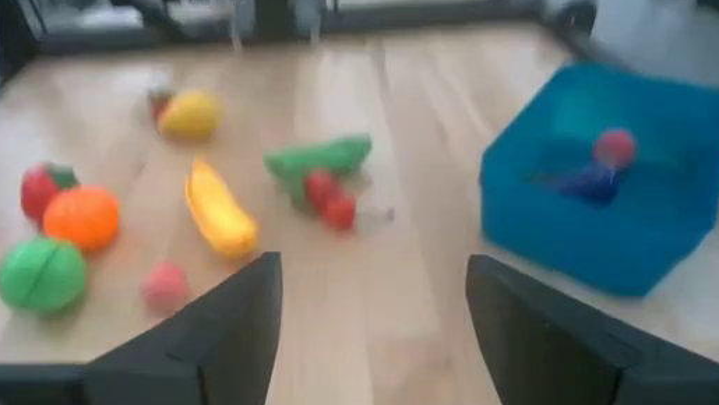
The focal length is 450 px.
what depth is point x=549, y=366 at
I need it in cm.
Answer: about 7.6 centimetres
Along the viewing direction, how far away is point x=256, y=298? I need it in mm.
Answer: about 79 millimetres
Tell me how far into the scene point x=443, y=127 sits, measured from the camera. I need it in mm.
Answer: about 456 millimetres
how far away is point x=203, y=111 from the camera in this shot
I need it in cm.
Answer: about 43.5 centimetres
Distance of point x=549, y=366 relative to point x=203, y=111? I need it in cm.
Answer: about 42.0 centimetres
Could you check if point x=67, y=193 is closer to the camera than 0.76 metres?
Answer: yes
